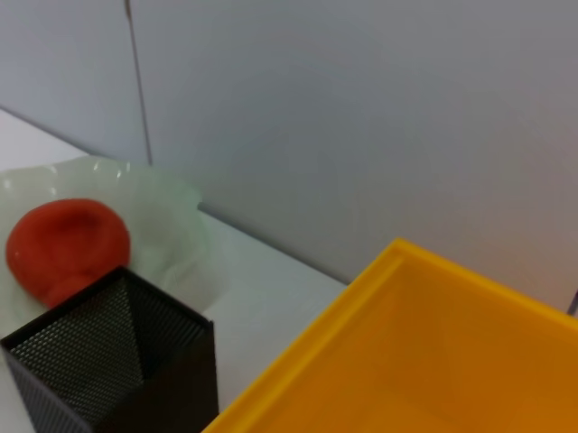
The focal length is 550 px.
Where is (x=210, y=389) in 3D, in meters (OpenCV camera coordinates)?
(-0.044, 0.090, 0.290)

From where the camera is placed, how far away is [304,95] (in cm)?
40.3

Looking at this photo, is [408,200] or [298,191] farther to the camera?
[298,191]

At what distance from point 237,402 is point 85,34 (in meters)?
0.420

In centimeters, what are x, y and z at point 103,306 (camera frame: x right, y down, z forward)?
(-10.3, 4.8, 29.6)

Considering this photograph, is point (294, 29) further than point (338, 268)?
No

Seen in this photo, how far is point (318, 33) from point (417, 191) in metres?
0.129

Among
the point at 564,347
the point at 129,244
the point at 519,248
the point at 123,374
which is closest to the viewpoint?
the point at 564,347

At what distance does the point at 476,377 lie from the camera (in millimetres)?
327

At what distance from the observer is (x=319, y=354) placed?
26.2 centimetres

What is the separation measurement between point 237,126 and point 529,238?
0.243 metres

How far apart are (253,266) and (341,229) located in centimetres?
8.4

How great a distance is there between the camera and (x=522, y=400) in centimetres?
31.5

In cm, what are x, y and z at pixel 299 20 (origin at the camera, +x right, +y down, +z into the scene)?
(0.3, -13.5, 37.4)

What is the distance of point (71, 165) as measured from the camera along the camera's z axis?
1.616 ft

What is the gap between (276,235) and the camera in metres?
0.499

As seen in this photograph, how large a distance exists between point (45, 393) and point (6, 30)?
489 millimetres

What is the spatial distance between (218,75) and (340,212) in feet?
0.489

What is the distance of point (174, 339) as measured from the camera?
0.294 metres

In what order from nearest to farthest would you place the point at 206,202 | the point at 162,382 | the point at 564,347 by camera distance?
the point at 162,382, the point at 564,347, the point at 206,202

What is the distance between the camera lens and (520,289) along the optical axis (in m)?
0.382

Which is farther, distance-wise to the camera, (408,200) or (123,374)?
(408,200)

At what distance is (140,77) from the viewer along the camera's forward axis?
1.648 feet
